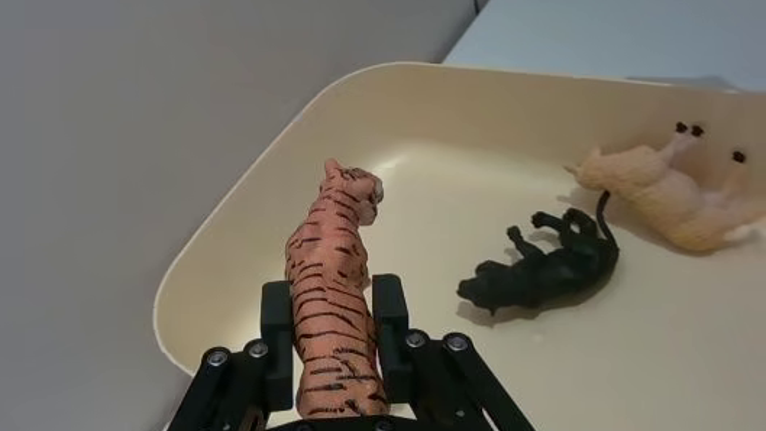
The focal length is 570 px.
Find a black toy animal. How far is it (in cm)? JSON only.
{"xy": [558, 274], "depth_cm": 29.7}
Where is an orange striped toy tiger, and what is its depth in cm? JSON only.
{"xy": [326, 255], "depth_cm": 16.8}
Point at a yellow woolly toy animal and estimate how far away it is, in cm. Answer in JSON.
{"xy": [700, 220], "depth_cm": 29.1}
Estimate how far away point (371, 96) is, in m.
0.40
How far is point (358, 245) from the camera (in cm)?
17.3
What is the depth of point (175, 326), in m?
0.30
